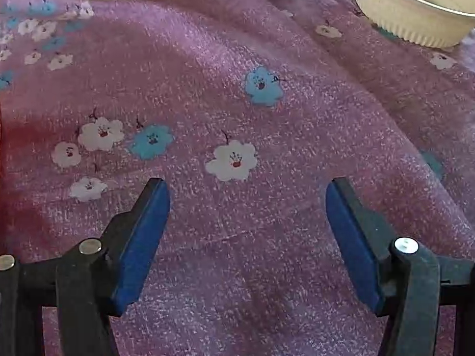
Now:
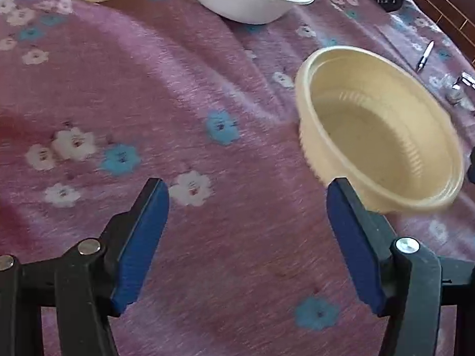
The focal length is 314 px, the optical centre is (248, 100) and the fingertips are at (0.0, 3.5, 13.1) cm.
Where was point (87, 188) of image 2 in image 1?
[114, 177]
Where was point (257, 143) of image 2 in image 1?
[305, 95]
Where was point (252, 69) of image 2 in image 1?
[289, 24]
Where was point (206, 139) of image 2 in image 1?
[245, 105]
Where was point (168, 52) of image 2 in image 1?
[193, 24]
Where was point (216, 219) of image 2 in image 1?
[264, 192]
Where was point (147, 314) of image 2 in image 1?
[182, 313]
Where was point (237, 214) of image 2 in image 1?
[289, 182]
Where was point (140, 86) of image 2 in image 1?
[167, 65]
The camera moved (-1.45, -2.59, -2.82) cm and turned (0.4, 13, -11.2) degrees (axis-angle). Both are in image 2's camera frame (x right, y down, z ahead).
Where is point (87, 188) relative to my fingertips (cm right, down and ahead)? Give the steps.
Match in image 1: (114, 177)
Lens distortion: too large to triangulate
Estimated depth ≈ 15.2 cm
Right of the camera ≈ -8.8 cm
Down from the camera ≈ 4.8 cm
From the fingertips = (right, down, depth) - fingertips = (-8.8, 4.8, 15.2) - (0.0, 3.5, 13.1) = (-8.8, 1.3, 2.1) cm
Between the fingers? no
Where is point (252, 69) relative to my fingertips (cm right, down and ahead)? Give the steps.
Match in image 1: (289, 24)
Lens distortion: small
With the camera's turn undone = (289, 24) rotated by (-0.4, -13, 11.2) degrees = (232, 29)
Disparity in y = 29 - 69 = -40 px
Pixels from centre = 29 - 100 = -71 px
Depth = (focal length * move down - pixels from centre * move ahead) / disparity = (314 * (-2.59) - (-71) * (-2.82)) / (-40) = (-813.26 - 200.22) / (-40) = -1013.48 / (-40) = 25.3 cm
Right of the camera = (x - centre x) * depth / focal length = (252 - 248) * 25.3 / 314 = 0.3 cm
Down from the camera = (y - centre y) * depth / focal length = (69 - 100) * 25.3 / 314 = -2.5 cm
From the fingertips = (right, down, depth) - fingertips = (0.3, -2.5, 25.3) - (0.0, 3.5, 13.1) = (0.3, -6.0, 12.2) cm
Between the fingers? no
